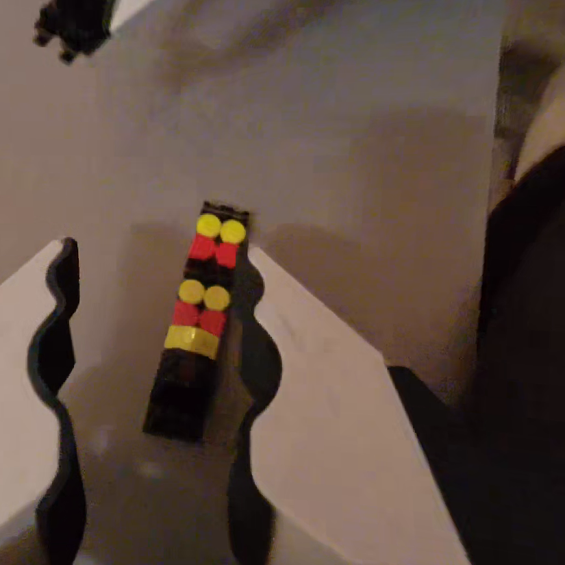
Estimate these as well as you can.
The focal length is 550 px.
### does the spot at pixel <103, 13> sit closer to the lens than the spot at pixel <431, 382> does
Yes

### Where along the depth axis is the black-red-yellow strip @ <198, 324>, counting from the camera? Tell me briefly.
About 6.6 inches.

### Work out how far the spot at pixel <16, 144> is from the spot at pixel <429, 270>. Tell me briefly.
Approximately 6.0 inches.

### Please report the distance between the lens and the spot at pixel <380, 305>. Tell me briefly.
Roughly 7.7 inches.

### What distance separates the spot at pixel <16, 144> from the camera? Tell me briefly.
Estimated at 7.2 inches.

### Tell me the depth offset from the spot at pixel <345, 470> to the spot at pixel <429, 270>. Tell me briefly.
Approximately 5.1 inches.

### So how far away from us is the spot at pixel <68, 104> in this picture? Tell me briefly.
About 7.7 inches from the camera.

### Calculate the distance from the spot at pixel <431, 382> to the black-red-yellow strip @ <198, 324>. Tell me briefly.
Roughly 3.1 inches in a straight line.

